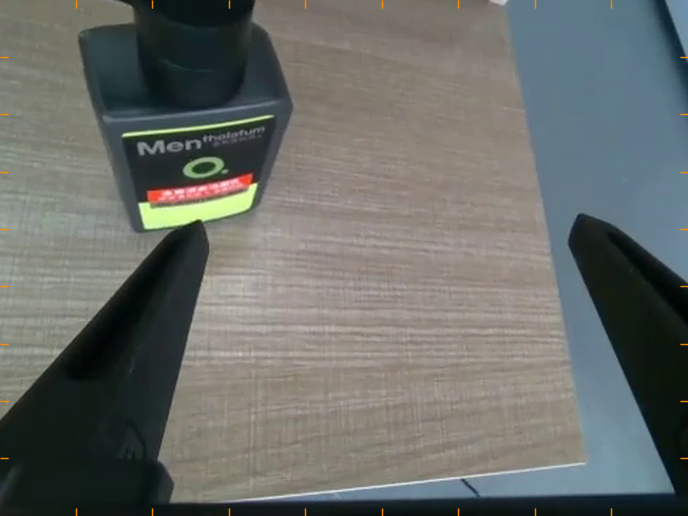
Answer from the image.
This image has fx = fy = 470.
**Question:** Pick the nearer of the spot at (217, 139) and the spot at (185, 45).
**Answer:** That's the spot at (185, 45).

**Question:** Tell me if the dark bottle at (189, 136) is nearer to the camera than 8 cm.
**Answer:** No

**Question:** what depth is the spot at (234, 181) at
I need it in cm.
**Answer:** Approximately 22.6 cm.

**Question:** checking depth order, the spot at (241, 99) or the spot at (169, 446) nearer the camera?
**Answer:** The closer one is the spot at (241, 99).

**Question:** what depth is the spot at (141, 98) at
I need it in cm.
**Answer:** 16.6 cm, roughly.

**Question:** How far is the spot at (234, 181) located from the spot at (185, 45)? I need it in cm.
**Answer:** The distance is about 8.4 cm.

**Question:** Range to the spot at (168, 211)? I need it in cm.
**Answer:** Its depth is about 22.8 cm.

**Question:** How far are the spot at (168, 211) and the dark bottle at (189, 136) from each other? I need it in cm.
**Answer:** Looks like 5.7 cm.

